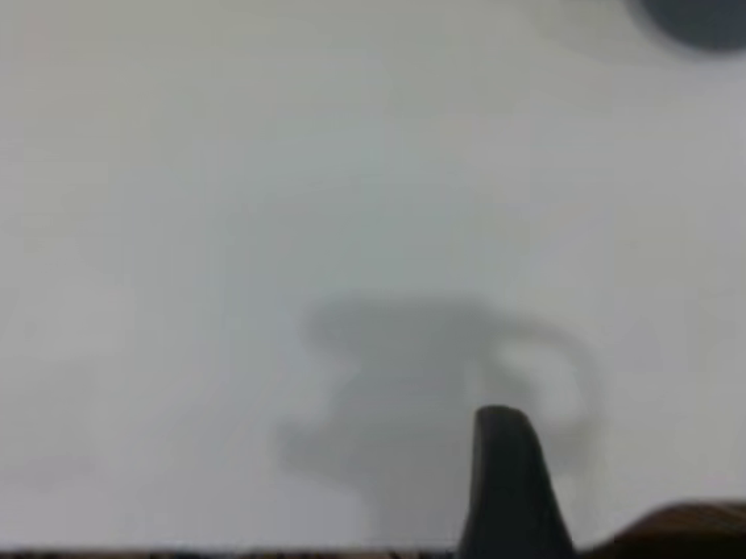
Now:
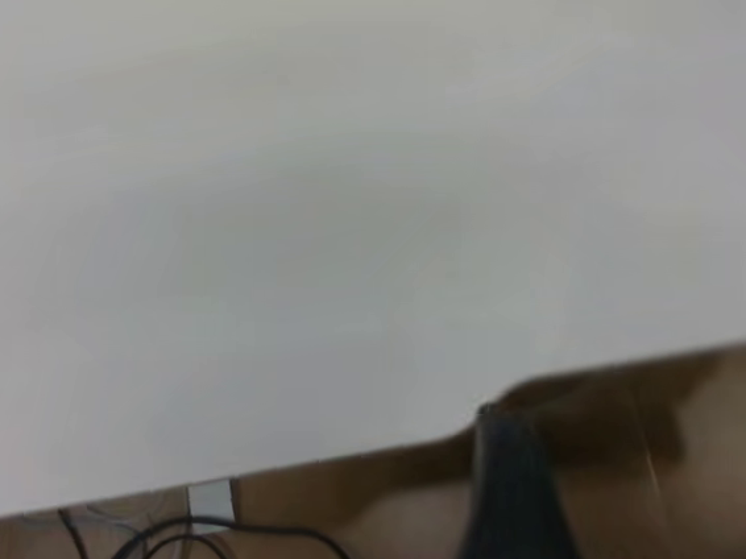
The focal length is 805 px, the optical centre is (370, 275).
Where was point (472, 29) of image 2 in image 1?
[688, 65]
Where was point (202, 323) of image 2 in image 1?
[337, 378]
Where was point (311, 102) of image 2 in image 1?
[482, 138]
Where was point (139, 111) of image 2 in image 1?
[291, 127]
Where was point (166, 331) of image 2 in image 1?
[301, 381]
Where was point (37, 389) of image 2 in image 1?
[172, 421]
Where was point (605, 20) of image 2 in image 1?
out of view
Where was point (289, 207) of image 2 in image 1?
[442, 262]
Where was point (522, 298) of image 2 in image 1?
[688, 406]
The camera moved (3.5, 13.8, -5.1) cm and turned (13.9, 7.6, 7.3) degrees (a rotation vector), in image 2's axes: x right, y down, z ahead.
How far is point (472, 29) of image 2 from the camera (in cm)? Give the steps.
In image 1: (688, 65)
Lens distortion: small
With the camera's turn undone = (688, 65) rotated by (-13.9, -7.6, -7.3) degrees = (546, 240)
Parallax in y = 240 - 29 = 211 px
Pixels from centre = 240 - 275 = -35 px
Depth = (focal length * move down - pixels from centre * move ahead) / parallax = (805 * 13.8 - (-35) * (-5.1)) / 211 = (11109 - 178.5) / 211 = 10930.5 / 211 = 51.8 cm
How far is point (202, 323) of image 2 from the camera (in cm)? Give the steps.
In image 1: (337, 378)
Lens distortion: small
With the camera's turn undone = (337, 378) rotated by (-13.9, -7.6, -7.3) degrees = (251, 601)
Parallax in y = 601 - 323 = 278 px
Pixels from centre = 601 - 275 = 326 px
Depth = (focal length * move down - pixels from centre * move ahead) / parallax = (805 * 13.8 - 326 * (-5.1)) / 278 = (11109 - (-1662.6)) / 278 = 12771.6 / 278 = 45.9 cm
